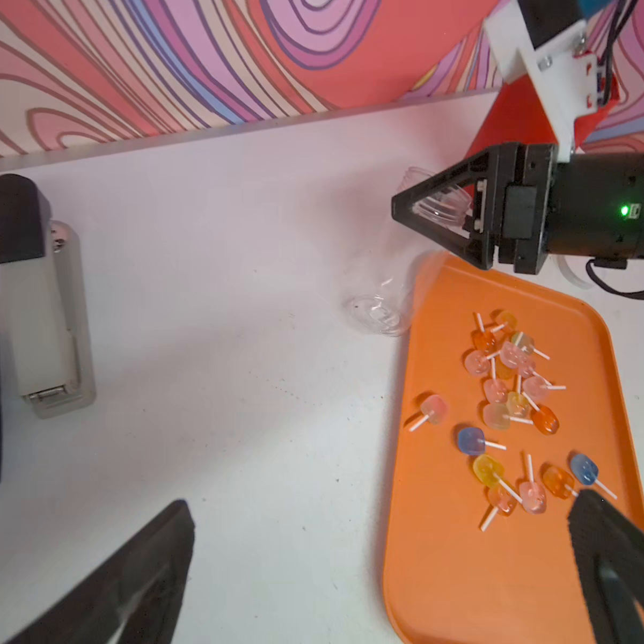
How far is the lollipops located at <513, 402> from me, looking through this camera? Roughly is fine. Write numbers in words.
thirty-two centimetres
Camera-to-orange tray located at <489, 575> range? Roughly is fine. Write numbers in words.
twenty-six centimetres
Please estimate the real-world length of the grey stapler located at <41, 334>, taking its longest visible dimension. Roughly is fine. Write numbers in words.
fifteen centimetres
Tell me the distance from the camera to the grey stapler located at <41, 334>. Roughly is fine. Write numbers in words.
twenty-two centimetres
